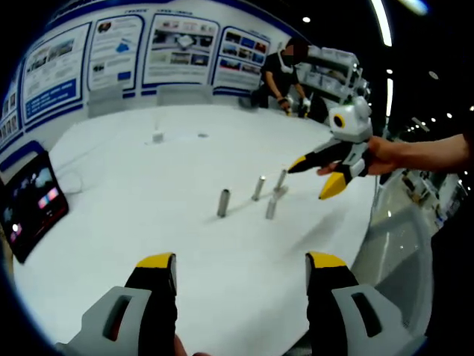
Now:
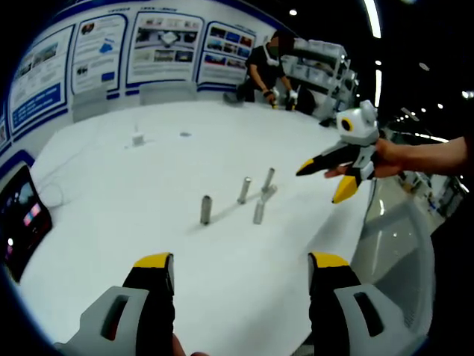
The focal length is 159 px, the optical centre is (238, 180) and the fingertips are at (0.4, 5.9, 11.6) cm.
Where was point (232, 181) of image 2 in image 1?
[246, 178]
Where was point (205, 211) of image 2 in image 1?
[223, 204]
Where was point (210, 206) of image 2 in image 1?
[227, 199]
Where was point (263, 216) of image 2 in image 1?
[274, 213]
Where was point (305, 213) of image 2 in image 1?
[313, 213]
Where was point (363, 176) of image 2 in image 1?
[353, 173]
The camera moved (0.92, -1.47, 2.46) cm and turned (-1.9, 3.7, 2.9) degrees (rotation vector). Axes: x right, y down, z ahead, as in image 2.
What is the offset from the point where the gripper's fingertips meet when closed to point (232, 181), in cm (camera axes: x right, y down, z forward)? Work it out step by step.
Match in image 1: (246, 178)
Lens distortion: small
Corrected for the turn = (246, 178) rotated by (1.9, -3.7, -2.9) degrees = (235, 173)
Shift in y = 173 - 181 = -8 px, too small to triangulate
Depth ~ 35.8 cm
Right of the camera = (x - centre x) * depth / focal length = (232 - 238) * 35.8 / 159 = -1.4 cm
Down from the camera = (y - centre y) * depth / focal length = (181 - 180) * 35.8 / 159 = 0.2 cm
From the fingertips = (right, down, depth) - fingertips = (-1.4, 0.2, 35.8) - (0.4, 5.9, 11.6) = (-1.8, -5.7, 24.2) cm
Between the fingers? no
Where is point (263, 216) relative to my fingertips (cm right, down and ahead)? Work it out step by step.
Match in image 1: (274, 213)
Lens distortion: small
Corrected for the turn = (274, 213) rotated by (1.9, -3.7, -2.9) degrees = (265, 206)
Shift in y = 206 - 216 = -10 px
Pixels from centre = 206 - 180 = 26 px
Depth = (focal length * move down - pixels from centre * move ahead) / shift = (159 * (-1.47) - 26 * 2.46) / (-10) = (-233.73 - 63.96) / (-10) = -297.69 / (-10) = 29.8 cm
Right of the camera = (x - centre x) * depth / focal length = (263 - 238) * 29.8 / 159 = 4.7 cm
Down from the camera = (y - centre y) * depth / focal length = (216 - 180) * 29.8 / 159 = 6.7 cm
From the fingertips = (right, down, depth) - fingertips = (4.7, 6.7, 29.8) - (0.4, 5.9, 11.6) = (4.3, 0.8, 18.2) cm
Between the fingers? no
